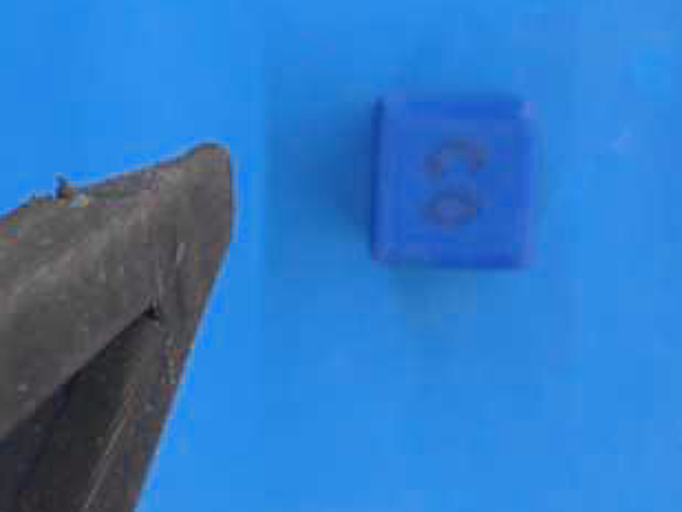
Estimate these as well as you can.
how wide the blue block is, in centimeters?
3.6 cm.
